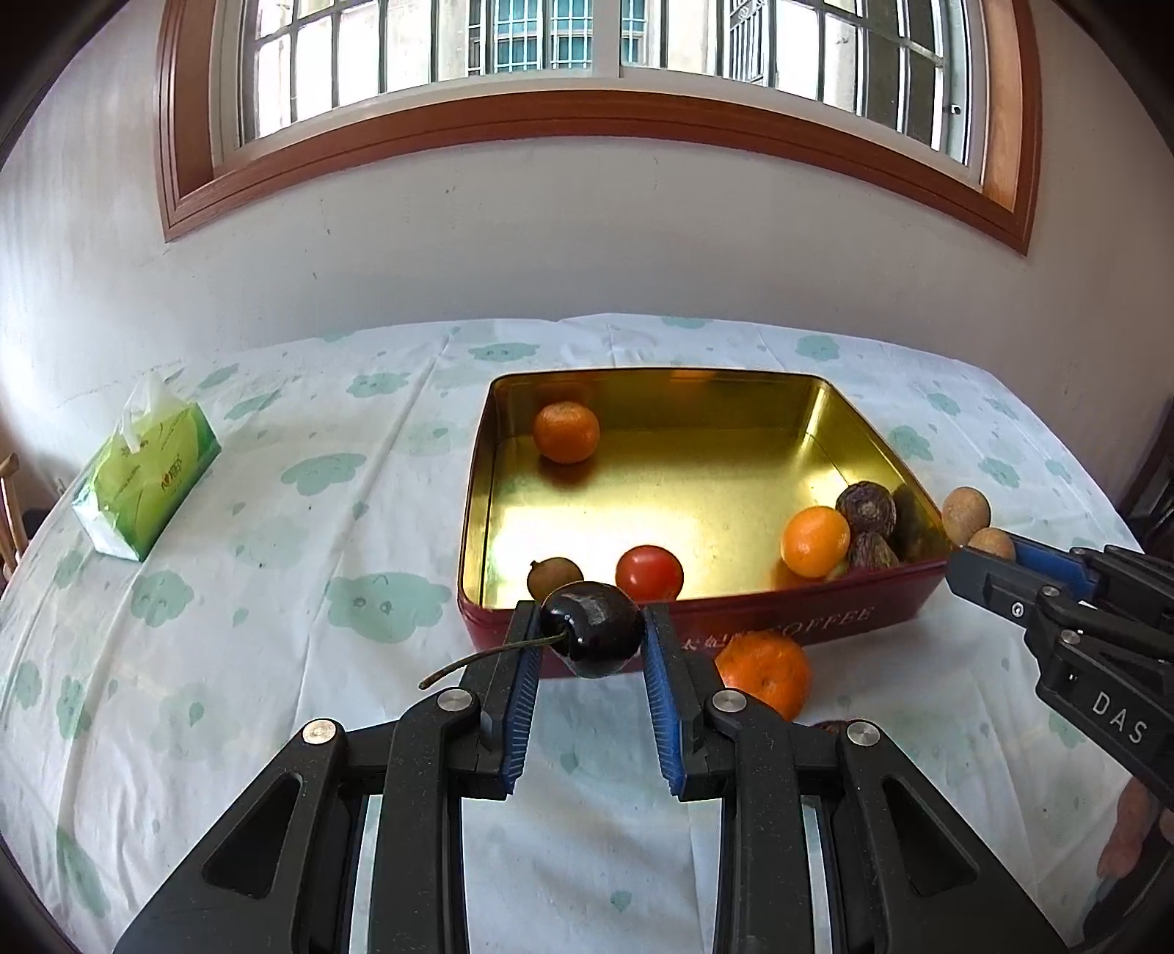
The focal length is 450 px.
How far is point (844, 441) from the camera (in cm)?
27.3
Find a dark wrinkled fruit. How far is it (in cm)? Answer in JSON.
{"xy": [866, 505], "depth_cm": 22.4}
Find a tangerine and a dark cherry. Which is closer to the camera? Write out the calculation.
Tangerine: pixel (564, 428), depth ~ 27.0 cm
Dark cherry: pixel (601, 624), depth ~ 10.8 cm
Depths: 10.8 < 27.0
Closer to the camera: dark cherry
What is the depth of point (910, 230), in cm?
47.3
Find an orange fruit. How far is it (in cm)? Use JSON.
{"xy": [768, 667], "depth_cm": 14.8}
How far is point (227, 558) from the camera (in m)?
0.22
